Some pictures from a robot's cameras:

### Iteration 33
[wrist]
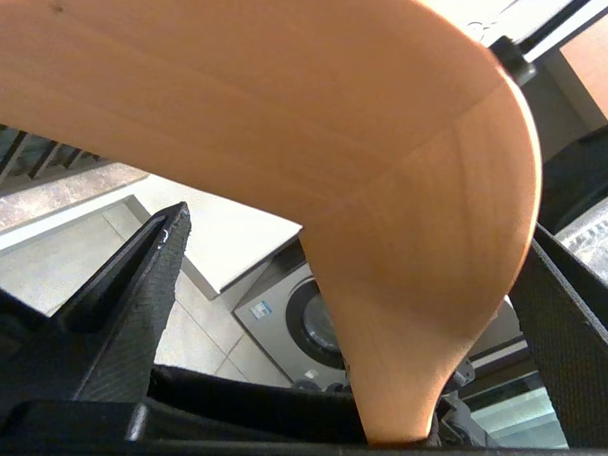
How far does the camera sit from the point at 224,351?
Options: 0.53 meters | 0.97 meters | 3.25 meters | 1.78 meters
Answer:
1.78 meters
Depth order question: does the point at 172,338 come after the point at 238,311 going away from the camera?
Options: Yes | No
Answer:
No
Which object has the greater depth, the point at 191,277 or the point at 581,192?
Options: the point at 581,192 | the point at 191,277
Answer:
the point at 191,277
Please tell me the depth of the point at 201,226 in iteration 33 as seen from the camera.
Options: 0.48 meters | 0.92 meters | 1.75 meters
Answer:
1.75 meters
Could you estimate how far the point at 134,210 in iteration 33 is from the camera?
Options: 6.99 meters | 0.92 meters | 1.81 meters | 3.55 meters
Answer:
1.81 meters

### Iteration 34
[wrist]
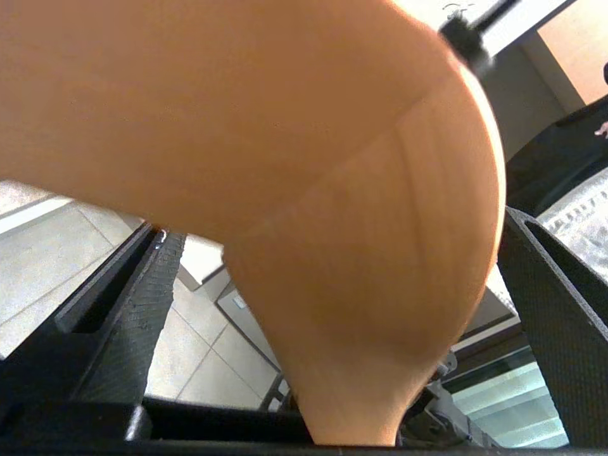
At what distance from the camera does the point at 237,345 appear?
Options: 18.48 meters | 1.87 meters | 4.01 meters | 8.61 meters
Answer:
1.87 meters
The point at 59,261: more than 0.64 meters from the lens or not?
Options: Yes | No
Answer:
Yes
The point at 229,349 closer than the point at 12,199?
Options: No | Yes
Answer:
No
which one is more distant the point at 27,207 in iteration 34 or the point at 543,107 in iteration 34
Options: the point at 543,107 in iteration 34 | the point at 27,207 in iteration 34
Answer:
the point at 543,107 in iteration 34

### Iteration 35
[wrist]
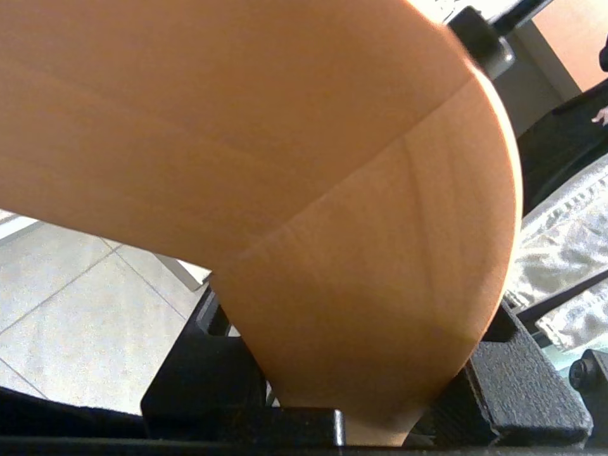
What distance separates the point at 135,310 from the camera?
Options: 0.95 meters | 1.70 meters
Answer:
1.70 meters
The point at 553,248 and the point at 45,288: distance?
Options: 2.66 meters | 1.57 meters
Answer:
1.57 meters

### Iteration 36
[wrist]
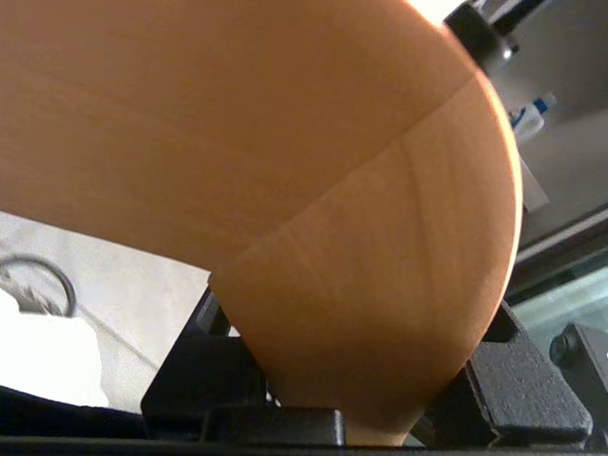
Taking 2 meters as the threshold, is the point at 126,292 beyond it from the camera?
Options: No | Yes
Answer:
No
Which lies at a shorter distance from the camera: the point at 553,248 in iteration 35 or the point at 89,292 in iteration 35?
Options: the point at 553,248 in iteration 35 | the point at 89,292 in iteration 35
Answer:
the point at 553,248 in iteration 35

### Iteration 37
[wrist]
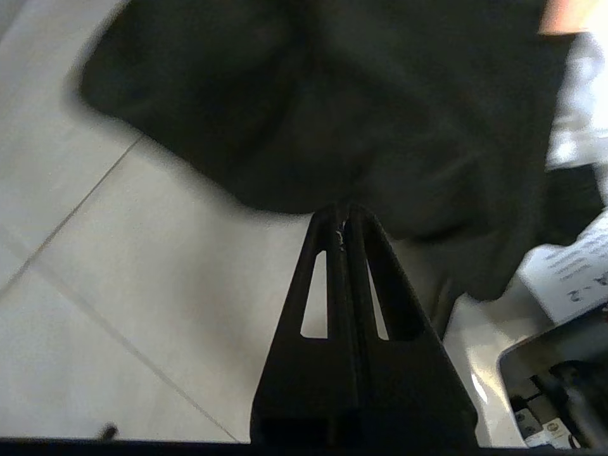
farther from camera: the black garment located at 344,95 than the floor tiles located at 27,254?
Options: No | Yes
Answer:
No
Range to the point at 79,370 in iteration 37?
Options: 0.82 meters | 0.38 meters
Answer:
0.82 meters
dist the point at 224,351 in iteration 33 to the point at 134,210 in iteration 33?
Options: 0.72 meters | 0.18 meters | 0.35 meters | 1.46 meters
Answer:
0.72 meters
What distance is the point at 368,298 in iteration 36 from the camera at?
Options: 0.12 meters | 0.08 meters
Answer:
0.08 meters
